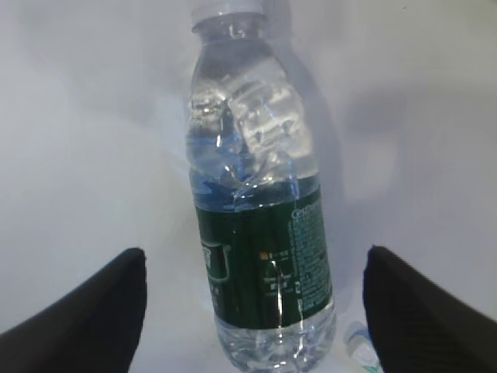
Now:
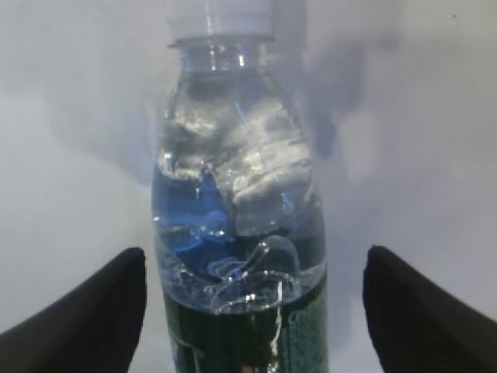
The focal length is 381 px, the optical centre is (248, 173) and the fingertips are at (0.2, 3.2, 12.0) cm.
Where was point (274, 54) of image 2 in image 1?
[269, 39]
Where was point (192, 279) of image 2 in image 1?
[218, 187]
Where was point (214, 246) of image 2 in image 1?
[233, 161]
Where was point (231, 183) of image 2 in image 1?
[243, 112]
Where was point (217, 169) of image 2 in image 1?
[232, 103]
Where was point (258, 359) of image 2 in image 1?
[271, 246]
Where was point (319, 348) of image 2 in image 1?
[318, 245]
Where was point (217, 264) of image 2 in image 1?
[235, 174]
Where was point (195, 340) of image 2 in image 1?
[223, 239]
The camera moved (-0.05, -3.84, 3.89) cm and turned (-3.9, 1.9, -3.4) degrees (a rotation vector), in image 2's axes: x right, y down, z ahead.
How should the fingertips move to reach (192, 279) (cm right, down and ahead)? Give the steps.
In image 1: (218, 187)
Lens distortion: small
Without the rotation = (218, 187) rotated by (3.9, -1.9, 3.4) degrees = (205, 159)
Shift in y = 159 - 279 = -120 px
Pixels from centre = 159 - 173 = -14 px
Depth = (focal length * move down - pixels from centre * move ahead) / shift = (381 * (-3.84) - (-14) * 3.89) / (-120) = (-1463.04 - (-54.46)) / (-120) = -1408.58 / (-120) = 11.7 cm
Right of the camera = (x - centre x) * depth / focal length = (192 - 248) * 11.7 / 381 = -1.7 cm
Down from the camera = (y - centre y) * depth / focal length = (279 - 173) * 11.7 / 381 = 3.3 cm
Offset = (right, down, depth) - fingertips = (-1.7, 3.3, 11.7) - (0.2, 3.2, 12.0) = (-1.9, 0.1, -0.3) cm
Between the fingers? yes
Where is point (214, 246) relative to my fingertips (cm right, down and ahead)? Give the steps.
In image 1: (233, 161)
Lens distortion: small
Without the rotation = (233, 161) rotated by (3.9, -1.9, 3.4) degrees = (222, 134)
Shift in y = 134 - 246 = -112 px
Pixels from centre = 134 - 173 = -39 px
Depth = (focal length * move down - pixels from centre * move ahead) / shift = (381 * (-3.84) - (-39) * 3.89) / (-112) = (-1463.04 - (-151.71)) / (-112) = -1311.33 / (-112) = 11.7 cm
Right of the camera = (x - centre x) * depth / focal length = (214 - 248) * 11.7 / 381 = -1.0 cm
Down from the camera = (y - centre y) * depth / focal length = (246 - 173) * 11.7 / 381 = 2.2 cm
Offset = (right, down, depth) - fingertips = (-1.0, 2.2, 11.7) - (0.2, 3.2, 12.0) = (-1.2, -1.0, -0.3) cm
Between the fingers? yes
